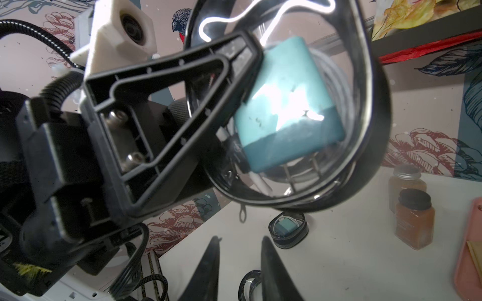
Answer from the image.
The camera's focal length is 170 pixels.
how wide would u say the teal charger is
3.9cm
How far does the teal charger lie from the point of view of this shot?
6.7cm
